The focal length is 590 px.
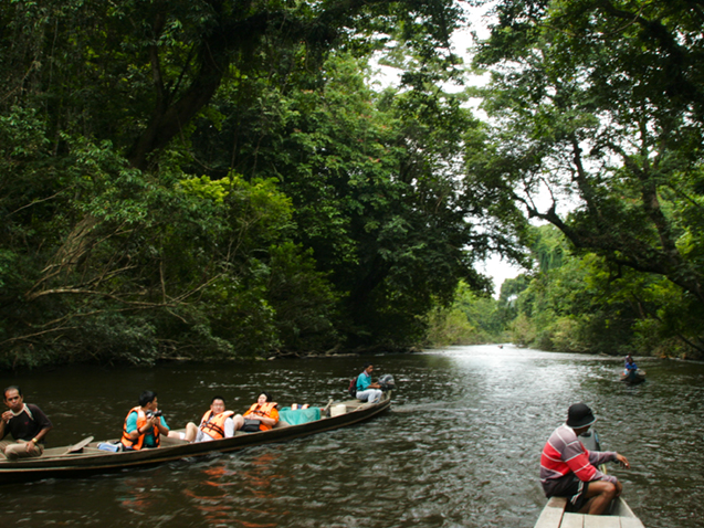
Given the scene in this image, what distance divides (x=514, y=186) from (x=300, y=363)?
13226 mm

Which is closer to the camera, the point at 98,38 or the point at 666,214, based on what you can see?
the point at 98,38

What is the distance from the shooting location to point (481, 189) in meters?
30.7

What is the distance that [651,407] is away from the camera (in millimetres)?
15034

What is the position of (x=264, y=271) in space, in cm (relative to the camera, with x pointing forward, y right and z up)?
(2021, -300, -24)

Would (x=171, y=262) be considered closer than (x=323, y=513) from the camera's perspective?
No

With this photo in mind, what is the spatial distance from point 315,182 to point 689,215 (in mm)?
17052

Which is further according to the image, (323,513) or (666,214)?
(666,214)

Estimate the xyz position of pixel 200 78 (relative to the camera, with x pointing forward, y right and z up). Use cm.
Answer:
(1513, -392, 479)

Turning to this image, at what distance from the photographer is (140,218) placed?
14351 millimetres

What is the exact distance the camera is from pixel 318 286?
30166 millimetres

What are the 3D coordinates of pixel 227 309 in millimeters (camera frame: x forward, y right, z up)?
(21204, -4497, -1648)

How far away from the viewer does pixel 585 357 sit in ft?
139

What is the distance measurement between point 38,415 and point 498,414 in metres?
10.00

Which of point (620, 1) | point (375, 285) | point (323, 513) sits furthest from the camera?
point (375, 285)

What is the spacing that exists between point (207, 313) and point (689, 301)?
21.8 meters

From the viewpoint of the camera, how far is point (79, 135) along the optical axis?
15.1 m

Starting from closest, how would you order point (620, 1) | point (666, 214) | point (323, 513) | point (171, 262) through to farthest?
point (323, 513), point (620, 1), point (171, 262), point (666, 214)

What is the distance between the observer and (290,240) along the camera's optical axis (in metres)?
29.0

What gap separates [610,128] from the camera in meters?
24.4

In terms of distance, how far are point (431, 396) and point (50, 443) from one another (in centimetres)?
1072

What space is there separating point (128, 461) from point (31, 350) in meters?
10.3

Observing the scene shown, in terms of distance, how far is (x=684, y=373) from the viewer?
2463cm
